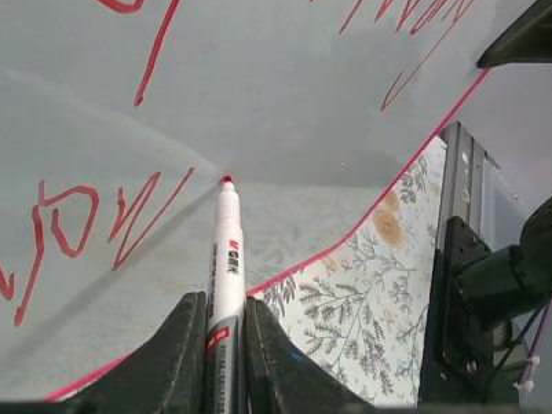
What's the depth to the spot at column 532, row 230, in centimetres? 46.3 cm
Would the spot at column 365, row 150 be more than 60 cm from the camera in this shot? No
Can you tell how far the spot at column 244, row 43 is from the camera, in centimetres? 14.5 cm
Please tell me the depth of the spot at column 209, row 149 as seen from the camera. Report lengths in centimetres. 17.2 cm
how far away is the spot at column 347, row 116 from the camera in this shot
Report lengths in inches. 9.4 in
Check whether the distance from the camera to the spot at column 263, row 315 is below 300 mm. Yes
